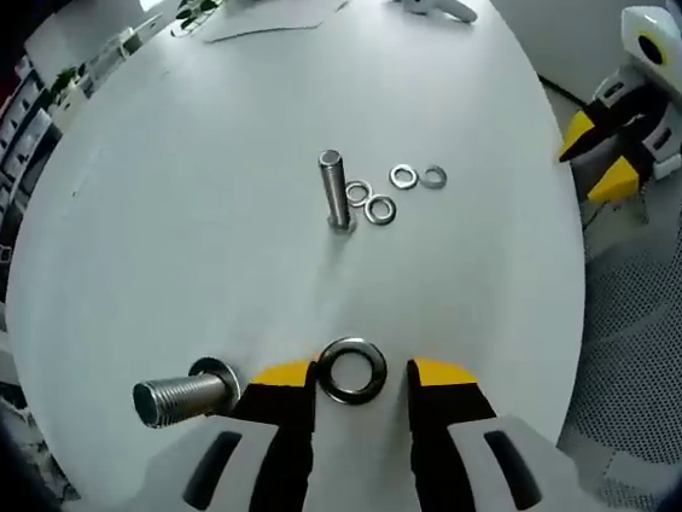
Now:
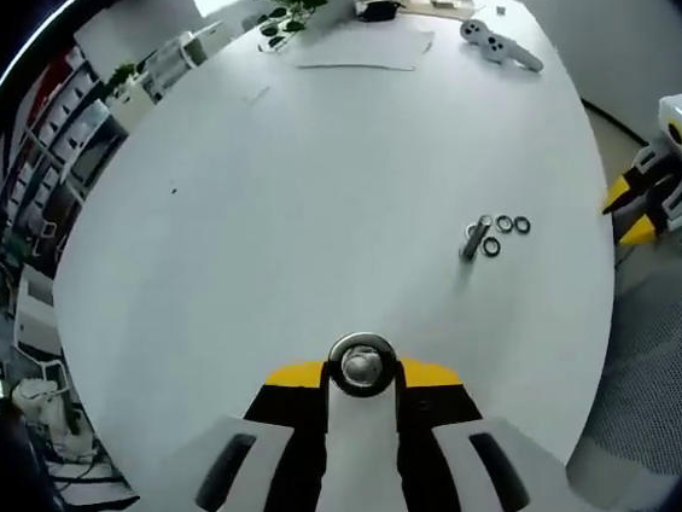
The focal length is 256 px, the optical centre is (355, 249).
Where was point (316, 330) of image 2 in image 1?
[167, 337]
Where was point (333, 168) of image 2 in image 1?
[201, 138]
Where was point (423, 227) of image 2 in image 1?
[288, 192]
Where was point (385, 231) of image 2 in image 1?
[241, 203]
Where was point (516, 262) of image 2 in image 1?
[429, 230]
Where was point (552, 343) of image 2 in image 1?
[497, 348]
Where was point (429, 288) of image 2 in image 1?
[291, 276]
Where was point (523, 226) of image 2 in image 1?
[441, 179]
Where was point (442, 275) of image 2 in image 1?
[310, 257]
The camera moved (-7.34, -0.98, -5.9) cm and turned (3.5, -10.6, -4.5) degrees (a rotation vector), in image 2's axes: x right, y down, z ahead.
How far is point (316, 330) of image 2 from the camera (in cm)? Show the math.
Match in image 1: (167, 337)
Lens distortion: too large to triangulate
Depth ≈ 20.8 cm
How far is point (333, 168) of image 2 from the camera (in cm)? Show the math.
Match in image 1: (201, 138)
Lens distortion: too large to triangulate
Depth ≈ 27.8 cm
